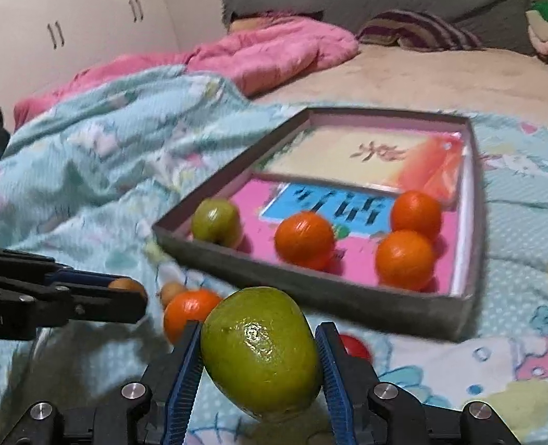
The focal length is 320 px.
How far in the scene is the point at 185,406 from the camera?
3.08 inches

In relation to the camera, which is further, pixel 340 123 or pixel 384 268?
pixel 340 123

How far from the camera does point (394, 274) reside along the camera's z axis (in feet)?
0.552

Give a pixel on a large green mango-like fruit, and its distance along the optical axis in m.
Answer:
(260, 359), 0.088 m

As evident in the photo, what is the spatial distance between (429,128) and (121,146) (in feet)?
1.413

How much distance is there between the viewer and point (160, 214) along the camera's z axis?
32.7 centimetres

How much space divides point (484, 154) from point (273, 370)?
0.352 metres

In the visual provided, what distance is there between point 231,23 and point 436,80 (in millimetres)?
1977

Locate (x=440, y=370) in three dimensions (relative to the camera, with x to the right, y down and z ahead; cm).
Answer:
(7.9, 6.8, 12.5)

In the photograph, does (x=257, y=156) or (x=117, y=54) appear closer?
(x=257, y=156)

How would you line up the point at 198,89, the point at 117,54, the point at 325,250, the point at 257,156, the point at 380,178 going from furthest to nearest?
the point at 117,54 → the point at 198,89 → the point at 257,156 → the point at 380,178 → the point at 325,250

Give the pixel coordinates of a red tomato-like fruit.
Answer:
(355, 348)

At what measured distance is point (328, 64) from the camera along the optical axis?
960 mm

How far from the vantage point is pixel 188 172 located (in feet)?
1.175

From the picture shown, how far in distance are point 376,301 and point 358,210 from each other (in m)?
0.116

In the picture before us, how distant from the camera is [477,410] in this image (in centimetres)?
6.0

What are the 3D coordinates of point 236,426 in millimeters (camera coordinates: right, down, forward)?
(-18, 102, 137)

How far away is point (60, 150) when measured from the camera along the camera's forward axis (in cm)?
38.4

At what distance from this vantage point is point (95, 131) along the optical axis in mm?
429
